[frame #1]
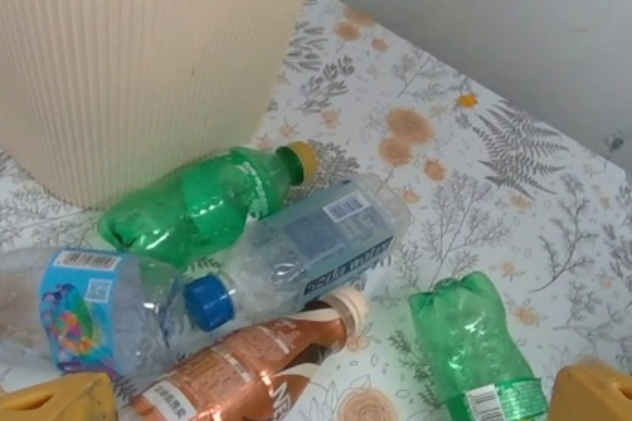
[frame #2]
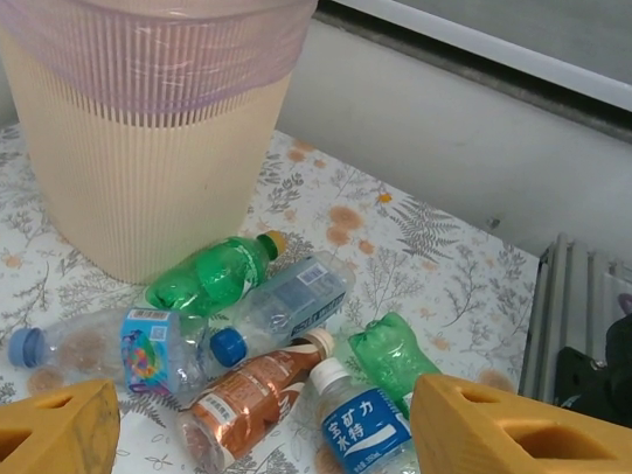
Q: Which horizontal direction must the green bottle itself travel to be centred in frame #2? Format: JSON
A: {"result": "right"}
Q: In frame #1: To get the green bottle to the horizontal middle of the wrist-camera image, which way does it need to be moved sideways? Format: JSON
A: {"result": "left"}
